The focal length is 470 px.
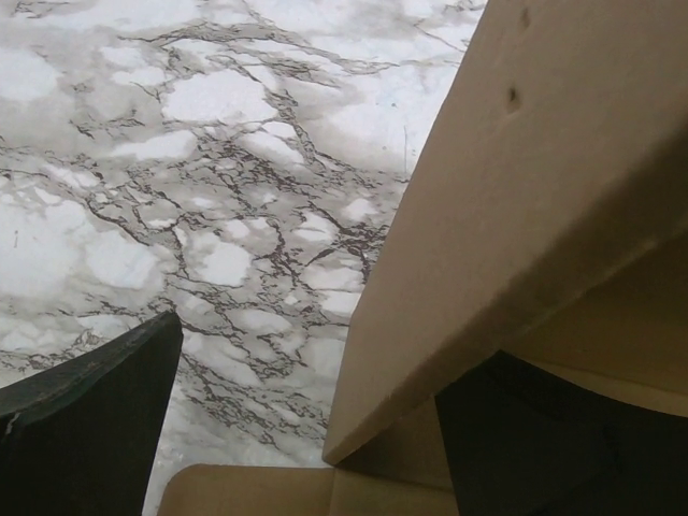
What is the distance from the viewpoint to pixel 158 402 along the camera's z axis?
0.126m

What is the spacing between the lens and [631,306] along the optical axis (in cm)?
16.2

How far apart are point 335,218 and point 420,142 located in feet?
0.225

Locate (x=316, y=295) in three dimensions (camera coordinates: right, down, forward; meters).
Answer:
(-0.012, 0.016, 0.202)

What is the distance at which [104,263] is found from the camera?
0.639ft

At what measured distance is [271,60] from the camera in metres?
0.264

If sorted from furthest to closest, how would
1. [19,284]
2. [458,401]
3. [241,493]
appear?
[19,284] > [241,493] > [458,401]

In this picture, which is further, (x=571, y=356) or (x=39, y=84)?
(x=39, y=84)

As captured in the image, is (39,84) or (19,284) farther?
(39,84)

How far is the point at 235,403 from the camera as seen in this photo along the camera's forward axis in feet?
0.581

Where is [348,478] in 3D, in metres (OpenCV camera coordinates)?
(0.002, 0.081, 0.170)

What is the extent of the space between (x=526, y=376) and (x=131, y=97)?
0.232 metres

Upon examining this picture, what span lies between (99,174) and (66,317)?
0.071 meters

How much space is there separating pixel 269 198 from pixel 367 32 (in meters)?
0.136

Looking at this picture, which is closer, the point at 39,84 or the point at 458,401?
the point at 458,401

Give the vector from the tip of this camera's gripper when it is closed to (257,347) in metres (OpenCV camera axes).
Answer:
(-0.022, 0.016, 0.040)

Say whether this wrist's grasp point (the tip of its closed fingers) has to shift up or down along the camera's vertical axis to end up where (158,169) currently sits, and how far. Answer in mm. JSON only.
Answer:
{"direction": "up", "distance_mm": 63}

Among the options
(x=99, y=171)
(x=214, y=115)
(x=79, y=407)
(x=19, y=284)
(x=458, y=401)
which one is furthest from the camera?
(x=214, y=115)

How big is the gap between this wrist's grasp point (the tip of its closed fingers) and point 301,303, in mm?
51

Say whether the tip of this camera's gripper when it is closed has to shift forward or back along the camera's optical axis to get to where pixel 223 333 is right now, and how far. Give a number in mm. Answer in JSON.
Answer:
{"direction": "forward", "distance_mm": 40}

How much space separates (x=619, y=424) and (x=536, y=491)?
0.021 meters

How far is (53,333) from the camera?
0.586ft

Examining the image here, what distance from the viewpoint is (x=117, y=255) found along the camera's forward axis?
197mm

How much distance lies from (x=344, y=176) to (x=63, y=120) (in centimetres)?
14.3

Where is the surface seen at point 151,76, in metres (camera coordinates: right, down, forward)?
(-0.104, -0.097, 0.246)

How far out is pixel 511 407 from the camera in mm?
85

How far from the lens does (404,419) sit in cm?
18.4
